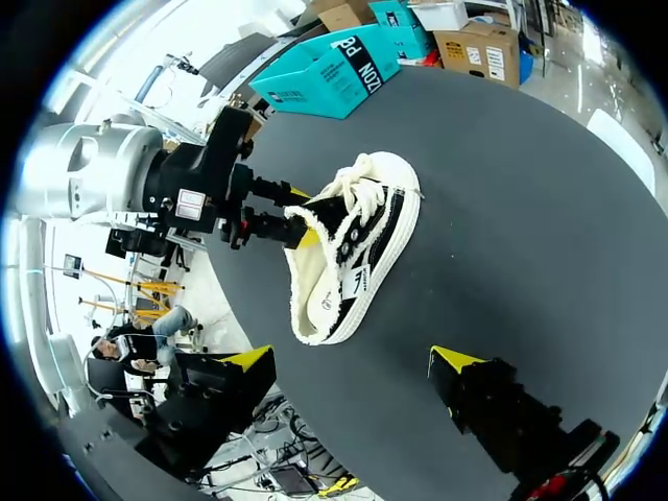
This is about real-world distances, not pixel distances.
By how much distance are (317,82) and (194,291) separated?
2.574 meters

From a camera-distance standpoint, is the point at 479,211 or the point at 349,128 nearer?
the point at 479,211

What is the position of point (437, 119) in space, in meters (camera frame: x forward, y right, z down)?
(0.289, 0.151, -0.247)

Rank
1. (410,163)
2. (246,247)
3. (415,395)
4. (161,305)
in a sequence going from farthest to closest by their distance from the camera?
1. (161,305)
2. (246,247)
3. (410,163)
4. (415,395)

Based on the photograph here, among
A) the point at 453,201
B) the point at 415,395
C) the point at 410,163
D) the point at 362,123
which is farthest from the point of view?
the point at 362,123

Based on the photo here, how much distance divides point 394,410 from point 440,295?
151 millimetres

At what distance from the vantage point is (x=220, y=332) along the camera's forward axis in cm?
166.7

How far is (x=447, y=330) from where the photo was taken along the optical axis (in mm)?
221

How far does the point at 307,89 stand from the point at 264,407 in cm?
136.5

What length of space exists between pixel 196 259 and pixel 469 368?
2895 mm

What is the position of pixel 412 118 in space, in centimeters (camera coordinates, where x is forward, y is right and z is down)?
(31.2, 11.3, -25.9)

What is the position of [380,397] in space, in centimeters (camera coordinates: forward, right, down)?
(23.3, 3.9, 16.1)

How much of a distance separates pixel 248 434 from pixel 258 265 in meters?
0.990

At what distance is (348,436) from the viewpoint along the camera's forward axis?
234 mm

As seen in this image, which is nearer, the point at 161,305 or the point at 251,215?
the point at 251,215

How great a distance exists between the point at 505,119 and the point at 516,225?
20.4cm

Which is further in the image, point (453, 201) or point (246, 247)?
point (246, 247)

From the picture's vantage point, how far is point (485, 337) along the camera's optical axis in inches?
7.80

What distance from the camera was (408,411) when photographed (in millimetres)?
213

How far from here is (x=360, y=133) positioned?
355 mm

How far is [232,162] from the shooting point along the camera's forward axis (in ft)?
0.471

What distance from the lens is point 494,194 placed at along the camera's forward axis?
0.743 feet

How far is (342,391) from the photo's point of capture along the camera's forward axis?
0.256m
